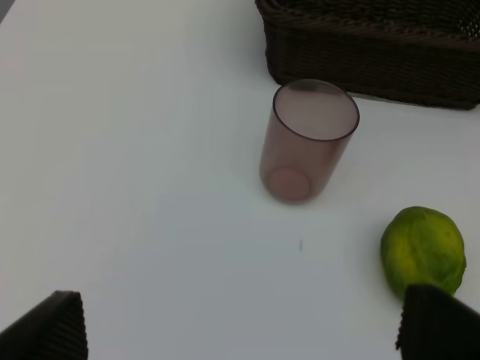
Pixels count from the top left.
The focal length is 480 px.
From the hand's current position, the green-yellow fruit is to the right.
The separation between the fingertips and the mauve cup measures 24.5 centimetres.
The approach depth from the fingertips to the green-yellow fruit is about 20.9 centimetres.
